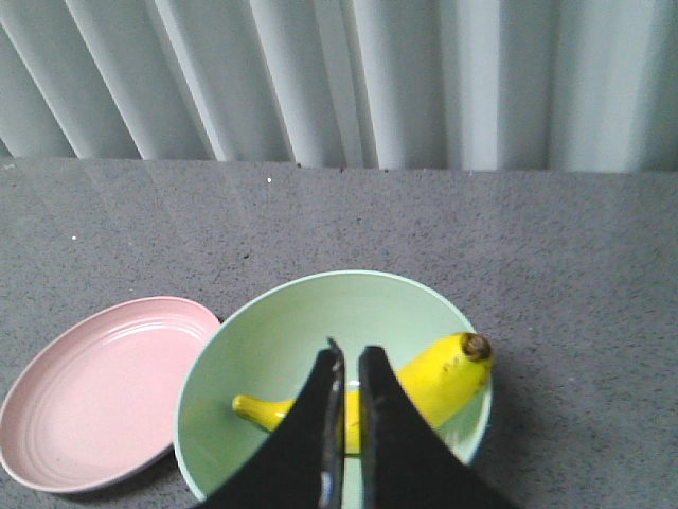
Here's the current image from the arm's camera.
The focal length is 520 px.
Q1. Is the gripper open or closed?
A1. Nearly closed, with a narrow gap

Q2. How far is the surface at (441, 62) from where the picture was taken, in centimetres?
A2. 61.5

Q3. Report the point-to-point distance between the bowl seen at (287, 339) and the plate seen at (96, 393). Answer in centimetres.
A3. 20.1

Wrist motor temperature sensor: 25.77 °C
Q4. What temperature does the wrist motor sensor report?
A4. 25.77 °C

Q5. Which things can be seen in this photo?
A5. Banana, green bowl, pink plate, dark gripper, grey surface, pale curtain

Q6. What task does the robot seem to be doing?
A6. It seems to be picking up a banana from a green dish or placing it there.

Q7. Please give distance of the banana seen at (440, 375) from the surface at (371, 191). Answer in centimetres.
A7. 39.3

